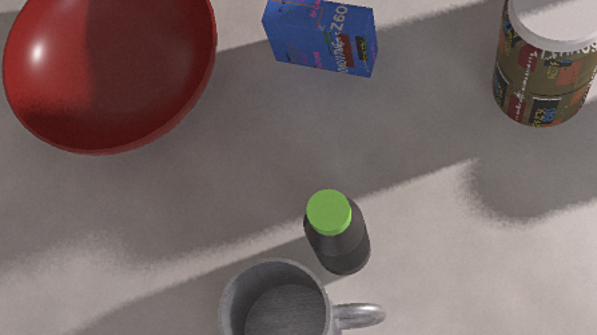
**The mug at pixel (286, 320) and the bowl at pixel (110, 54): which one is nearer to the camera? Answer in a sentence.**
The mug is closer to the camera.

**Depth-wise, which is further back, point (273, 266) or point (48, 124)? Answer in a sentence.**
Point (48, 124) is deeper.

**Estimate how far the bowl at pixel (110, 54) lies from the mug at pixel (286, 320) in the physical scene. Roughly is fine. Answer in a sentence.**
My estimate is 30 centimetres.

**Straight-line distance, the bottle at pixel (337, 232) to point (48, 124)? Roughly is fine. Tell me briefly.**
Around 30 centimetres, point to point.

